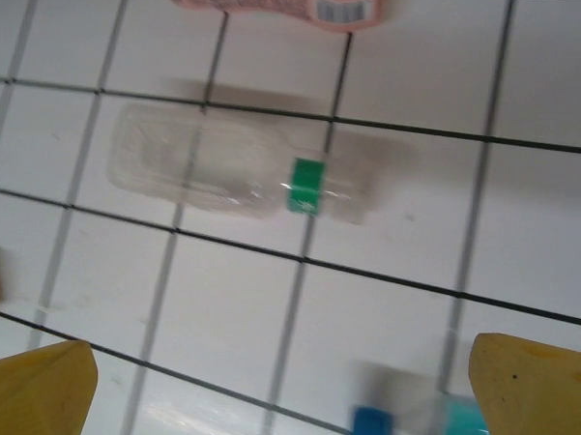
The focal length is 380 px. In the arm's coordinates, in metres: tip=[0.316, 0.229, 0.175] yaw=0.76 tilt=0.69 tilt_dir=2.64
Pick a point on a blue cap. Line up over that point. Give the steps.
Blue cap: at (373, 428)
Going straight down, the gripper lands at: (338, 313)
Offset right in the image ≈ 0.019 m
Offset up in the image ≈ -0.058 m
Image right, in the arm's axes = (cos(yaw), sin(yaw)) = (cos(0.76), sin(0.76)) = (0.725, 0.689)
Image up, in the arm's axes = (-sin(yaw), cos(yaw)) = (-0.689, 0.725)
Move = offset right · image right + offset up · image up = 0.019 · (0.725, 0.689) + (-0.058) · (-0.689, 0.725) = (0.054, -0.029) m
Goal = tip + move = (0.316, 0.229) + (0.054, -0.029) = (0.370, 0.200) m
Length of the move = √(0.054² + (-0.029)²) = 0.061 m
Lined up before the move (within 0.02 m)? 0.061 ≥ 0.02, so no
